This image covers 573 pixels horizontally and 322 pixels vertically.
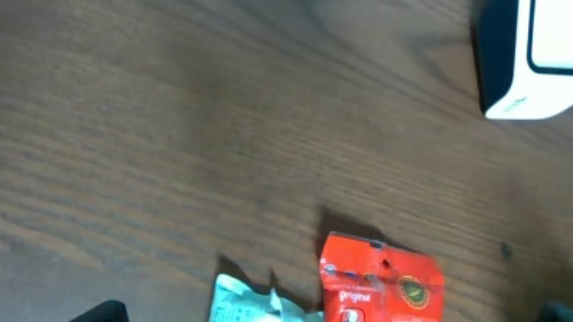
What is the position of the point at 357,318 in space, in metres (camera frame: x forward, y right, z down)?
(0.327, 0.050, 0.111)

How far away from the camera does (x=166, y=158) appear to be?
14.11 inches

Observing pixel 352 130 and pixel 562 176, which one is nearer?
pixel 352 130

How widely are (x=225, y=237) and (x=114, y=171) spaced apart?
0.093 meters

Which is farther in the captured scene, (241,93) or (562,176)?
(562,176)

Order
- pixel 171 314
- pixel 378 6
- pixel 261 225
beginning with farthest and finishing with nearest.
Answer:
pixel 378 6 → pixel 261 225 → pixel 171 314

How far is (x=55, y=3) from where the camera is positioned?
1.185 ft

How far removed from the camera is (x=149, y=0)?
0.380m

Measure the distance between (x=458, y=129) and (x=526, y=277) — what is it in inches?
5.96

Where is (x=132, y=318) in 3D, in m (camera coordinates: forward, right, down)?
(0.330, -0.105, 0.108)

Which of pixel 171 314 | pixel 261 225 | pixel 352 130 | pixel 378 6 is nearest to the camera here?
pixel 171 314

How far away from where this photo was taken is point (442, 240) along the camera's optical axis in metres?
0.401

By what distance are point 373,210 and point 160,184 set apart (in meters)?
0.171

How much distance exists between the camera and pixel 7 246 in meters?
0.322

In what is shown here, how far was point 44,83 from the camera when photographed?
0.348 m

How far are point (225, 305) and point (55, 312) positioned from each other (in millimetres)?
111

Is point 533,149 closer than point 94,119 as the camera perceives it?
No

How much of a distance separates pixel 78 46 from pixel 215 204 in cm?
15.4

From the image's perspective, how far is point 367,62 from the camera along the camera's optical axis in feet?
1.371

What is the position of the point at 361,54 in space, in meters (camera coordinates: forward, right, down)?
(0.418, 0.068, -0.096)

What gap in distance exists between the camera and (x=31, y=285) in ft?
1.052

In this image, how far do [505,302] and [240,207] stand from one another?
25.3 cm

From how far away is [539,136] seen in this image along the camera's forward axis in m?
0.451
